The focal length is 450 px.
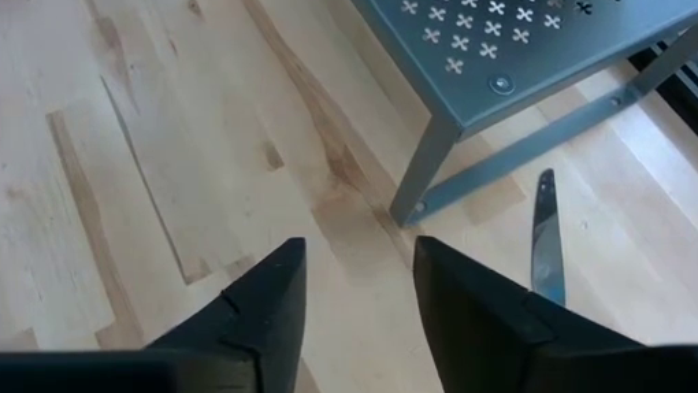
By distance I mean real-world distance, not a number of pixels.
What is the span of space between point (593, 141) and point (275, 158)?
22.2 cm

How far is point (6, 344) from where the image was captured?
24.6 centimetres

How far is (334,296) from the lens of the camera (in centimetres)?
26.9

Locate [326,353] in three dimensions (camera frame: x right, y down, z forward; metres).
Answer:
(-0.013, 0.090, 0.257)

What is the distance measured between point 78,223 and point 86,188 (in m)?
0.024

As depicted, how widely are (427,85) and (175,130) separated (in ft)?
0.649

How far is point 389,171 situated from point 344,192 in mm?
34

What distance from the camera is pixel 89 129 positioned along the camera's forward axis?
0.966 feet

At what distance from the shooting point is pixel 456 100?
16.3cm

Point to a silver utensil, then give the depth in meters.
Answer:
(545, 237), 0.291 meters

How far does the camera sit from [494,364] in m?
0.070

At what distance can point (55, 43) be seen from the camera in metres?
0.316

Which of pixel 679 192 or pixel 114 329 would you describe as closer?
pixel 114 329

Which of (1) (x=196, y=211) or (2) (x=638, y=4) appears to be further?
(1) (x=196, y=211)

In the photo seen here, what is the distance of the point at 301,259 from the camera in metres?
0.095

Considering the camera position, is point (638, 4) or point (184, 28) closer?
point (638, 4)

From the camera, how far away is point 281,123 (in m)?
0.306

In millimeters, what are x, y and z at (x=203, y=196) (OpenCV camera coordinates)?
(-94, 0, 284)
